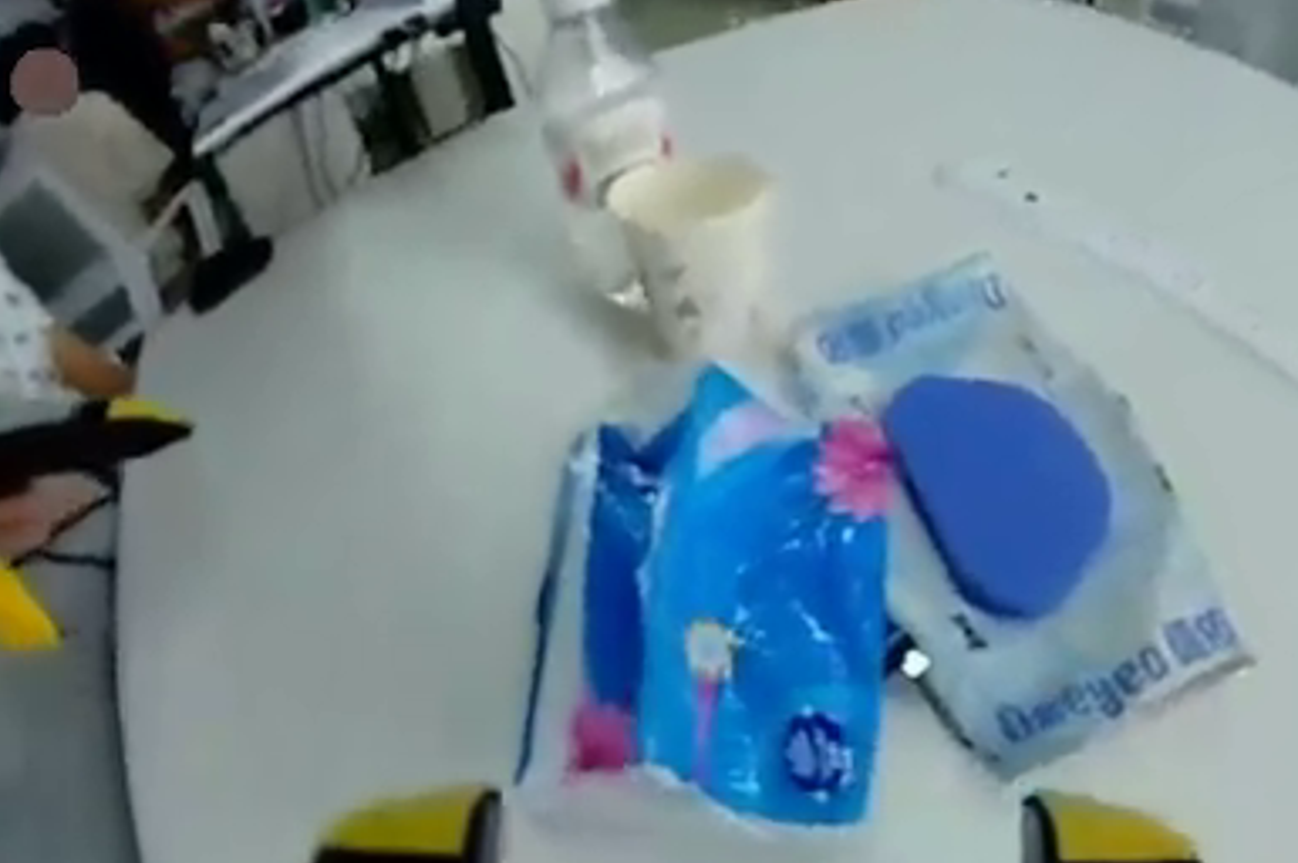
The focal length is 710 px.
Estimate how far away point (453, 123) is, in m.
2.06
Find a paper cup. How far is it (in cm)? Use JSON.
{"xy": [692, 214], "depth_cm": 28.4}
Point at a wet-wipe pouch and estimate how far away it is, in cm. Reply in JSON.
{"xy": [1050, 581], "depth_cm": 22.0}
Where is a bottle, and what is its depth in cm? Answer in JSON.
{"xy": [601, 109], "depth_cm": 27.5}
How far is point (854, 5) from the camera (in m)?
0.75
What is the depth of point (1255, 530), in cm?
23.0
